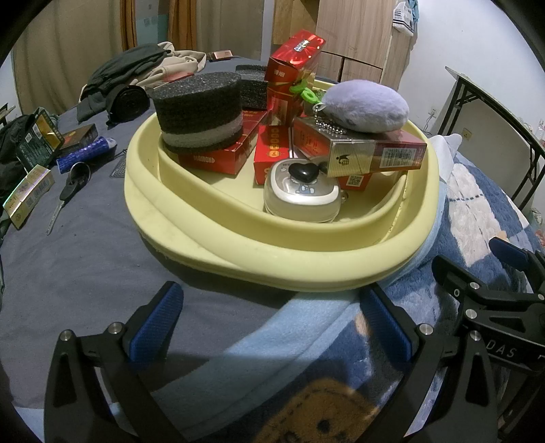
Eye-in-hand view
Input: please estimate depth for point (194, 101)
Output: approx. 103 mm
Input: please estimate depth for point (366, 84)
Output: approx. 90 mm
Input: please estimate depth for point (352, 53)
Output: approx. 1132 mm
